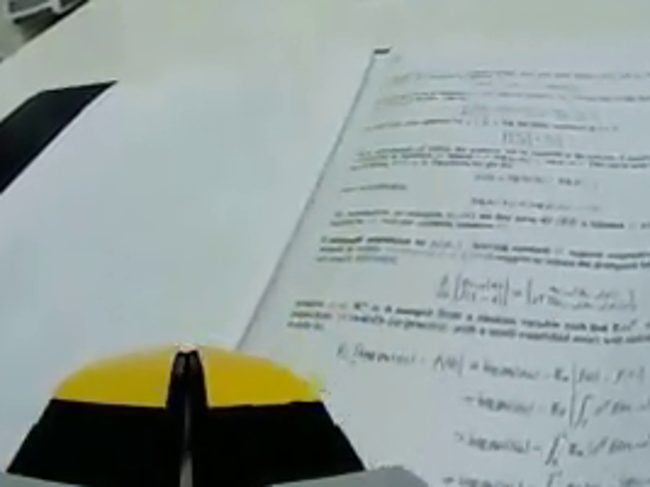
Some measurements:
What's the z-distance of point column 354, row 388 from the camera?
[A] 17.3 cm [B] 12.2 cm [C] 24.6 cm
[B] 12.2 cm
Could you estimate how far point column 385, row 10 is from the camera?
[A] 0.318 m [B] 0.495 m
[A] 0.318 m
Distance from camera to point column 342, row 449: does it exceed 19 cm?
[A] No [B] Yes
[A] No
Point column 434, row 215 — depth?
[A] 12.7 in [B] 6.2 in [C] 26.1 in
[B] 6.2 in
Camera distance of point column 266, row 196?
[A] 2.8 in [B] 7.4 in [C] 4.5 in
[B] 7.4 in
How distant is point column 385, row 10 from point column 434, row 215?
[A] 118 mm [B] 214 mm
[B] 214 mm
